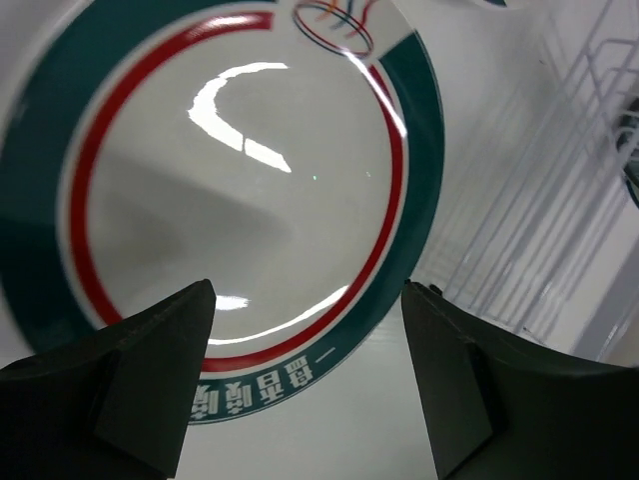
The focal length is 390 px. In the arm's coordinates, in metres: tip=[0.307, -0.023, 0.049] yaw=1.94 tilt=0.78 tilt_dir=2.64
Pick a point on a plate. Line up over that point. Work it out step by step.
Plate: at (247, 145)
Spot straight below the gripper: (250, 251)
Gap right in the image ≈ 0.001 m
Gap up in the image ≈ 0.048 m
Image right, in the arm's axes = (cos(yaw), sin(yaw)) = (cos(1.94), sin(1.94)) = (-0.361, 0.933)
Image up, in the arm's axes = (-sin(yaw), cos(yaw)) = (-0.933, -0.361)
Move = gap right × image right + gap up × image up = 0.001 × (-0.361, 0.933) + 0.048 × (-0.933, -0.361) = (-0.045, -0.016) m
New position = tip + move = (0.307, -0.023) + (-0.045, -0.016) = (0.262, -0.039) m
Length of the move = √((-0.045)² + (-0.016)²) = 0.048 m
Already lined up (within 0.02 m)? 0.048 ≥ 0.02, so no
